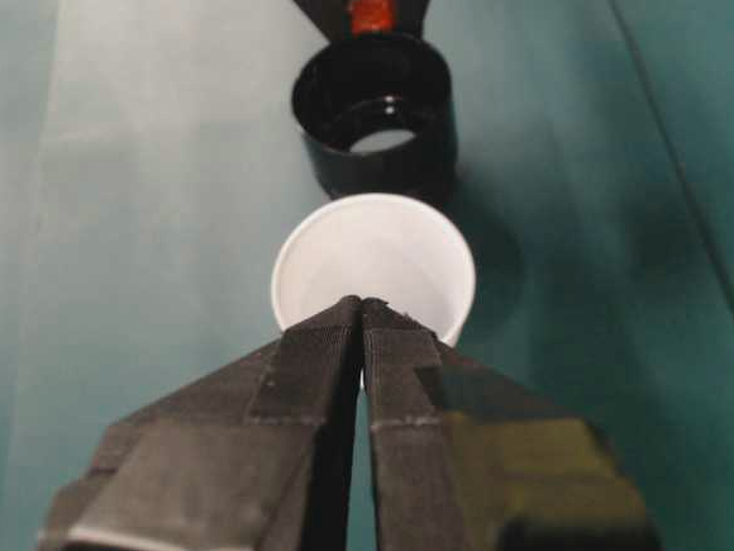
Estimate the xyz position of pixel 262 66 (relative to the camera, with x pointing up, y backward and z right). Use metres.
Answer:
(0.122, -0.472, -0.061)

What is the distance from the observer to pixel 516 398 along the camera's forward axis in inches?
2.97

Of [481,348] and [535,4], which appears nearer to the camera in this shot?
[481,348]

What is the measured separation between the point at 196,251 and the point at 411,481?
0.36 m

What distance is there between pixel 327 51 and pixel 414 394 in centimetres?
31.8

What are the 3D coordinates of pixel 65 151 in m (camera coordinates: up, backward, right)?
(0.071, -0.461, -0.172)

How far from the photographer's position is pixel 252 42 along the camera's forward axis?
48.4cm

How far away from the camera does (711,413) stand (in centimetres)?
32.5

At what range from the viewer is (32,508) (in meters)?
0.35

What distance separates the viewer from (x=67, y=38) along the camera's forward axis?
0.51 metres

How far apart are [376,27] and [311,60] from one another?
0.03 meters

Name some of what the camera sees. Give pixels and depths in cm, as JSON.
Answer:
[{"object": "cup", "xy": [372, 269], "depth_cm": 34.5}]

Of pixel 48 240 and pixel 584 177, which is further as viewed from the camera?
pixel 48 240

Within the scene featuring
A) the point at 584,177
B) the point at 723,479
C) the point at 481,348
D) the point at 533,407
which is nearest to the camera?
the point at 533,407

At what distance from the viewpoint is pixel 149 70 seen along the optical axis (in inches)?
19.11

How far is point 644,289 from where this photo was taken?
35.9cm

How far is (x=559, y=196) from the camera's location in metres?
0.39

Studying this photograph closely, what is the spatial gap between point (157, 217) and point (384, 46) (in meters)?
0.15
